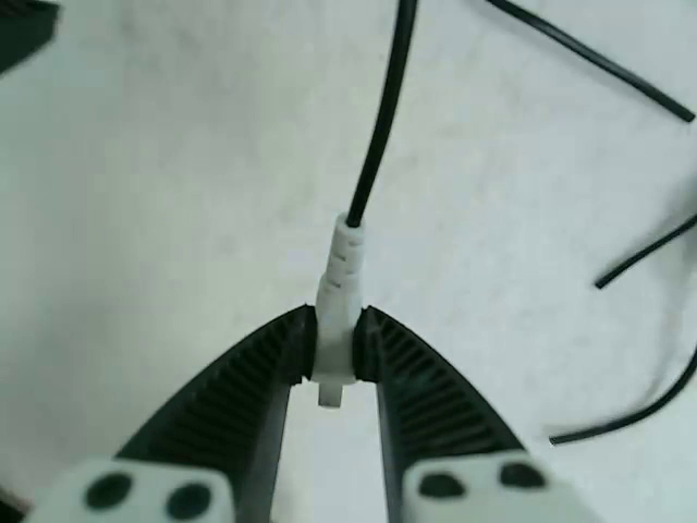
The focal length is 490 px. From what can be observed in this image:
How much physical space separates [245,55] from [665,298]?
242 mm

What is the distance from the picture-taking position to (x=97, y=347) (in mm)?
231

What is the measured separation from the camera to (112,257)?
0.229 m

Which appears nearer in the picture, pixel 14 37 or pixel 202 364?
pixel 14 37

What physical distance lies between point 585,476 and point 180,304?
0.740 ft

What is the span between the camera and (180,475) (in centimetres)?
7.4

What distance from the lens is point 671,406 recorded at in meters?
0.262

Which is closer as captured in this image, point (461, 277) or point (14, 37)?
point (14, 37)

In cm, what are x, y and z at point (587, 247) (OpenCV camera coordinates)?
(11.6, -0.7, 25.0)

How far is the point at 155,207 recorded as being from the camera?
0.228m

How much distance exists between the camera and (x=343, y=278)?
0.121m

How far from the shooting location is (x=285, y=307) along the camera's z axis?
9.40 inches

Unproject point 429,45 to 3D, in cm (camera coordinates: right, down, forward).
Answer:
(3.3, -10.2, 23.2)

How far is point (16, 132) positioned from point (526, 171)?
23.7 cm

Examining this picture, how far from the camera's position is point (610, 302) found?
0.832ft

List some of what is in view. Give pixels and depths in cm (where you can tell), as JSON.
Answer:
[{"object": "white two-prong plug", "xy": [340, 274], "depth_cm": 12.1}, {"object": "white table", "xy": [132, 218], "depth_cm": 22.8}, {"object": "black cable", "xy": [381, 131]}]

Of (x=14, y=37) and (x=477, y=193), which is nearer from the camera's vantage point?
(x=14, y=37)

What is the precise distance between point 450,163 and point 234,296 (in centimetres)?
12.3
